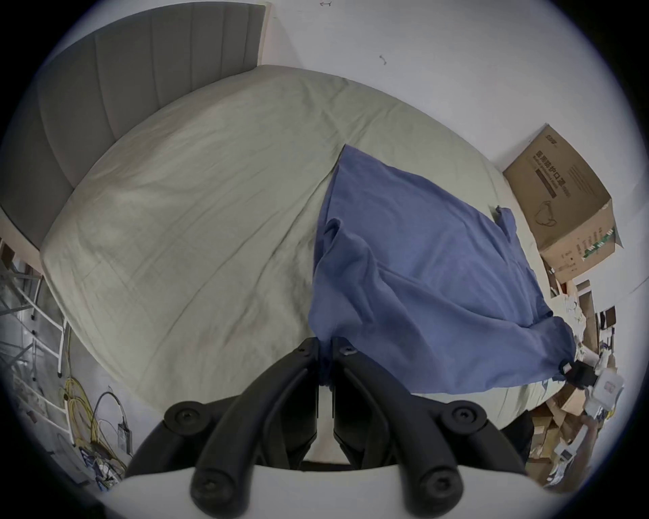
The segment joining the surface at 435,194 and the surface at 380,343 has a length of 0.30 metres.
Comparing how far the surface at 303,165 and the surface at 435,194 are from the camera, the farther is the surface at 435,194.
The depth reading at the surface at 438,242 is 0.27 metres.
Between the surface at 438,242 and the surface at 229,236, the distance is 0.29 metres.
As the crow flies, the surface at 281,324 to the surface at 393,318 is 0.12 metres.
